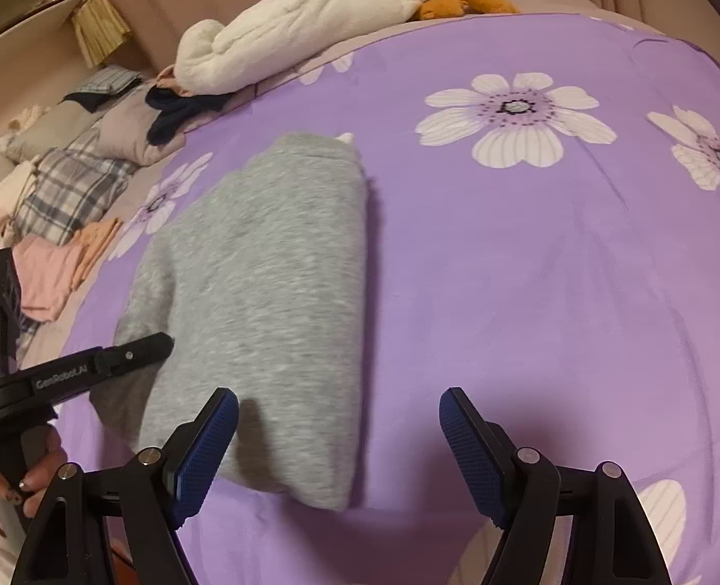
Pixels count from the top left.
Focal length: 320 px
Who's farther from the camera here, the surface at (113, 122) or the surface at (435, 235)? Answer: The surface at (113, 122)
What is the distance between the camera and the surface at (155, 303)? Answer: 198 mm
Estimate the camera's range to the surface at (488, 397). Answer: 137 mm
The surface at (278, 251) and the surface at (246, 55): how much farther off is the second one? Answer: 292 mm
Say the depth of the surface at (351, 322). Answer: 153 mm
